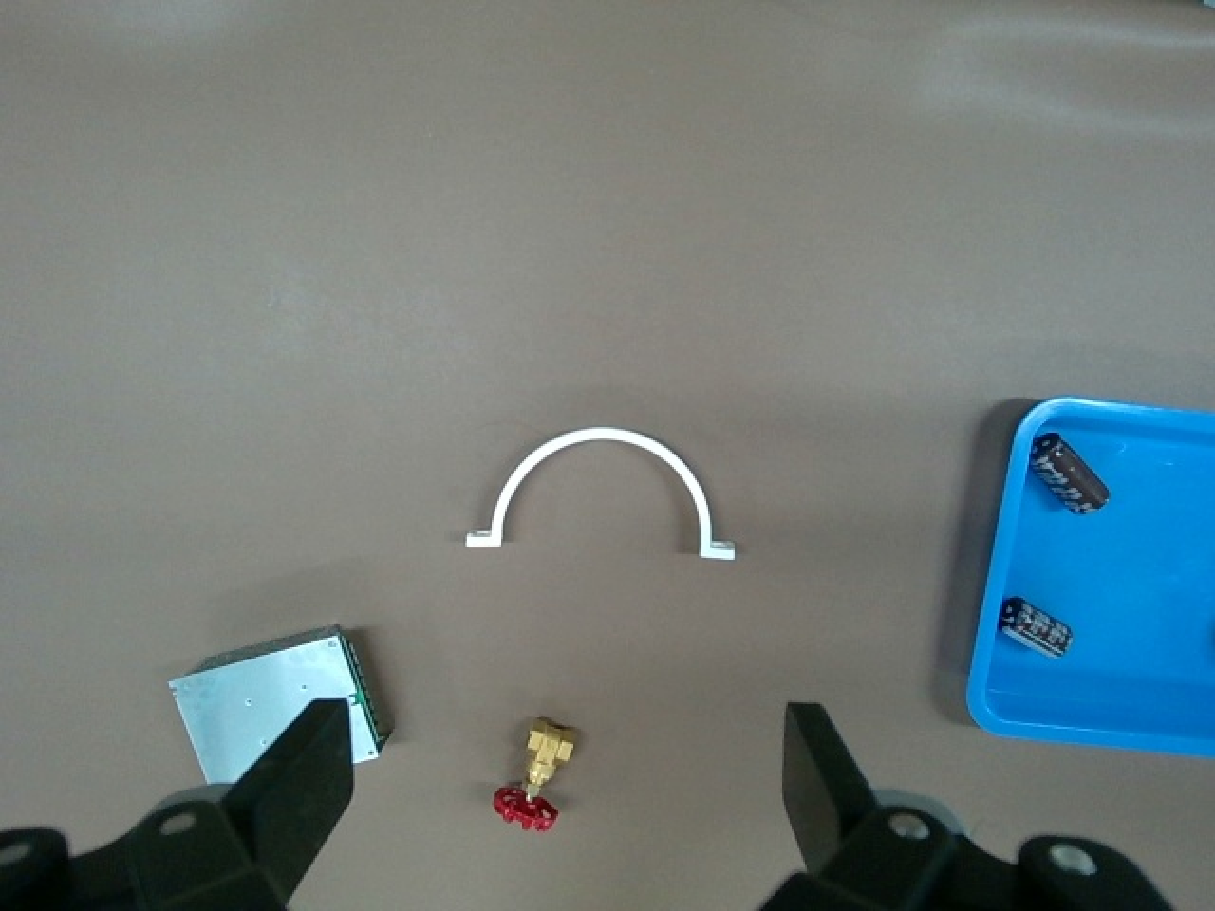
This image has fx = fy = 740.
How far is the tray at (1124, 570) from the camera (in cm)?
56.2
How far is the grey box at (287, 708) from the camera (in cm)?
54.9
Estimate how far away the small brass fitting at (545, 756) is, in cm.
56.9
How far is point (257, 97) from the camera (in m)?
0.518
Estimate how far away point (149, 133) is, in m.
0.519
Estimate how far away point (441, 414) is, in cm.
54.9
